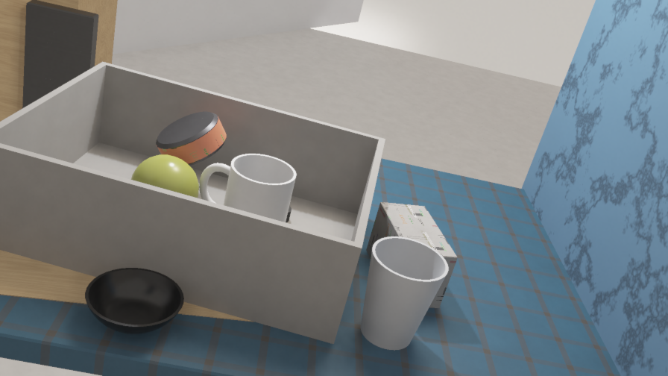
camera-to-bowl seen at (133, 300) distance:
719 mm.
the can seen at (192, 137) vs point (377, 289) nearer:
Point (377, 289).
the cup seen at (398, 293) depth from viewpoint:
709 mm.
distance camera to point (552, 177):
1119 mm.
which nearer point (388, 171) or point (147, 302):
Point (147, 302).
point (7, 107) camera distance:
2357 mm.
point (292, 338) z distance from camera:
732 mm.
